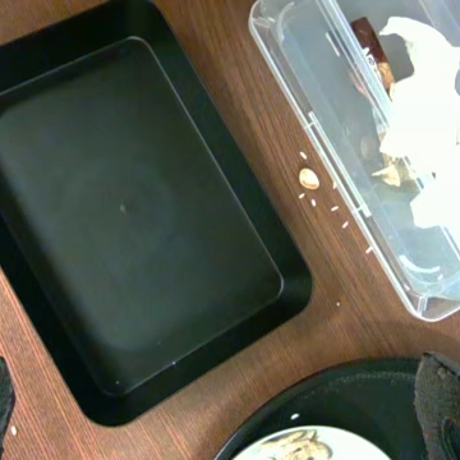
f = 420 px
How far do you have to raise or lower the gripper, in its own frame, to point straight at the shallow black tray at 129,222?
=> It's 68 millimeters down.
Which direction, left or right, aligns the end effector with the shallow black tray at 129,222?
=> Left, I think.
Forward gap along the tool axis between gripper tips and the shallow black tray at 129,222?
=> Estimated 228 millimeters.
